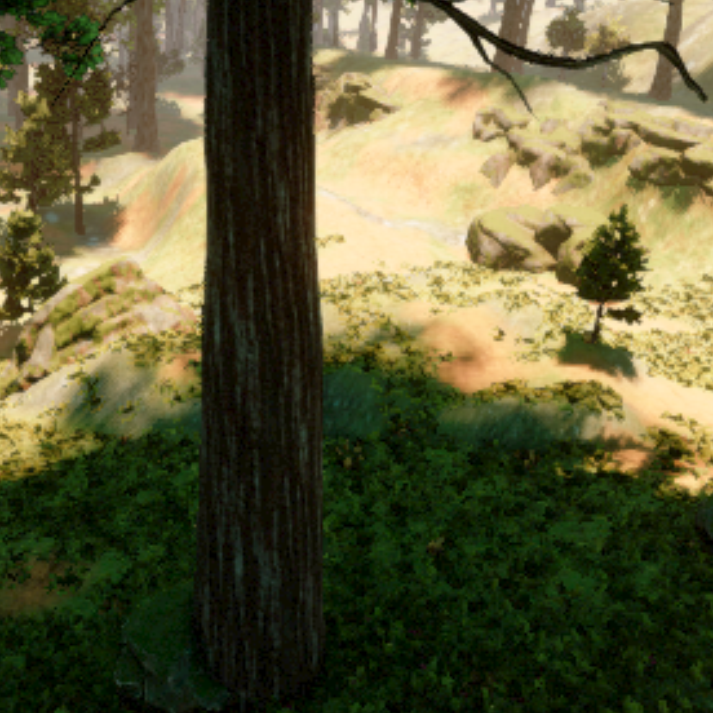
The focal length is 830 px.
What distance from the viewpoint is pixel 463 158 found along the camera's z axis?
1801 inches

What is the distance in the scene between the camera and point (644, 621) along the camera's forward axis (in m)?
13.3

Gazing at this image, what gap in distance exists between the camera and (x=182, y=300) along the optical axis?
123ft

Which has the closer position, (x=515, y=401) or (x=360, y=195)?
(x=515, y=401)

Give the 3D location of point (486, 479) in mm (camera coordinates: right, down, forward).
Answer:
(2618, 2322, 17390)

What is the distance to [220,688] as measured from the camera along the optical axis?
41.5 ft

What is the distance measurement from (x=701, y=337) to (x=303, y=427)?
24.2m

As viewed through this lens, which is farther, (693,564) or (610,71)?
(610,71)

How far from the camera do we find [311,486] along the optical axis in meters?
12.0

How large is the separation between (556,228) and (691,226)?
6038mm

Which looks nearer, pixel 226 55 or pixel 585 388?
pixel 226 55

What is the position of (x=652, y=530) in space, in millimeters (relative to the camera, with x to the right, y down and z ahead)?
(5107, 2868, 15120)

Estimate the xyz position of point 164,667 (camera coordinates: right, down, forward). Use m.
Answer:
(-2.77, 4.31, 12.55)

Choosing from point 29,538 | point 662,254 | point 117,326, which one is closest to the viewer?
point 29,538

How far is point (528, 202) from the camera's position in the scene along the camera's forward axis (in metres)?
43.3

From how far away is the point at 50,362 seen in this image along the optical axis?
1047 inches

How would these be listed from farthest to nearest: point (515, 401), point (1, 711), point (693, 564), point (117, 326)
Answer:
point (117, 326)
point (515, 401)
point (693, 564)
point (1, 711)

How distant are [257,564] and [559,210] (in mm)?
31700

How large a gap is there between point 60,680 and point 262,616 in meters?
3.85

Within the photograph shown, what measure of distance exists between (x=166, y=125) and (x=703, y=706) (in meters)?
69.4

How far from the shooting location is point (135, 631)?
13.1m

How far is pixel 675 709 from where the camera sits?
12.0 metres

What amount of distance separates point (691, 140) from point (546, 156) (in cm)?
761
